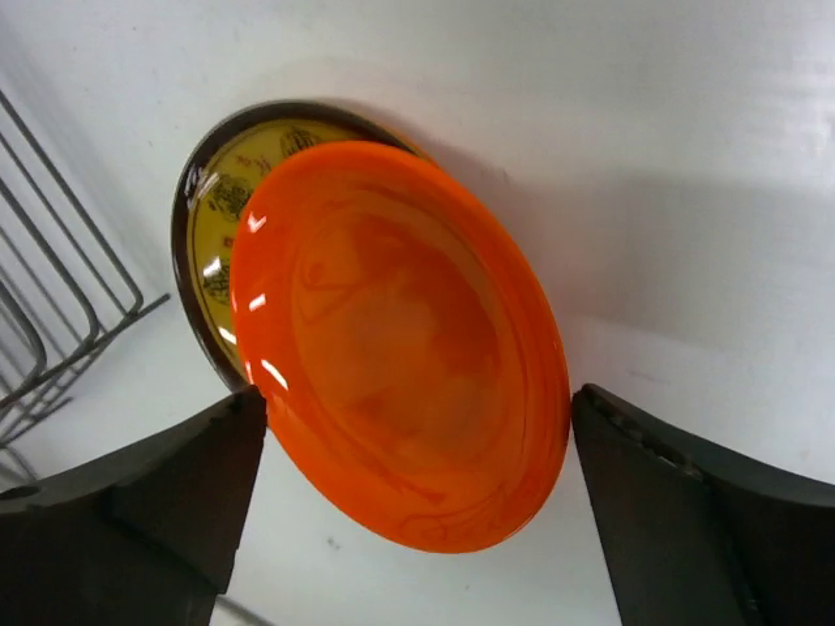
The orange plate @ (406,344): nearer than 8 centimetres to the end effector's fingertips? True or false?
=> True.
